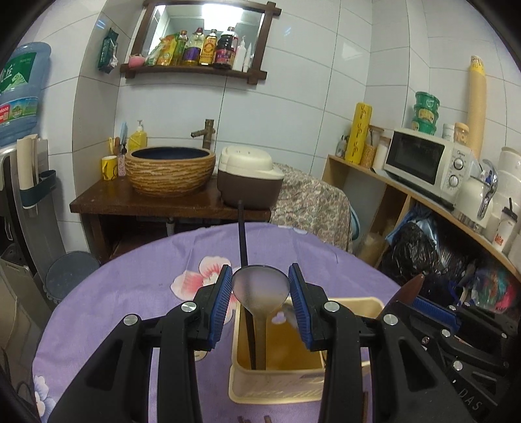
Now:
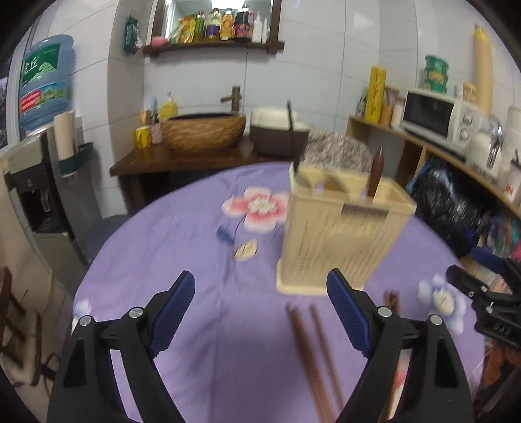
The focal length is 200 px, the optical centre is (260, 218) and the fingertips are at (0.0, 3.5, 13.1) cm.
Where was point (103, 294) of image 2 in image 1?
[56, 375]
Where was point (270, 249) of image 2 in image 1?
[223, 348]
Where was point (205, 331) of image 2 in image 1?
out of view
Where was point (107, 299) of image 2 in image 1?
[61, 381]
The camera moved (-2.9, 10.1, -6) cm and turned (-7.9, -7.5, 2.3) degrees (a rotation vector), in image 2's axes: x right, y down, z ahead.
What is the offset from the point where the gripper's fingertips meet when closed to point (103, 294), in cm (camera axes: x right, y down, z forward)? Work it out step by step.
Match in image 1: (56, 375)
Lens distortion: too large to triangulate
Estimated depth: about 20.9 cm
Right of the camera: about -23.1 cm
Down from the camera: about 11.2 cm
Offset = (right, down, depth) - fingertips = (-23.1, 11.2, 20.9) - (0.0, 3.5, 13.1) = (-23.1, 7.7, 7.8) cm
Is that point where the fingertips would close? no
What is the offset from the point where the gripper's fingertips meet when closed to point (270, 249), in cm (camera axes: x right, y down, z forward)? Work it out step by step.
Match in image 1: (223, 348)
Lens distortion: too large to triangulate
Estimated depth: about 32.6 cm
Right of the camera = (x - centre x) * depth / focal length = (270 - 260) * 32.6 / 200 = 1.6 cm
Down from the camera = (y - centre y) * depth / focal length = (249 - 218) * 32.6 / 200 = 5.1 cm
Offset = (right, down, depth) - fingertips = (1.6, 5.1, 32.6) - (0.0, 3.5, 13.1) = (1.6, 1.6, 19.5) cm
Is that point where the fingertips would close? no
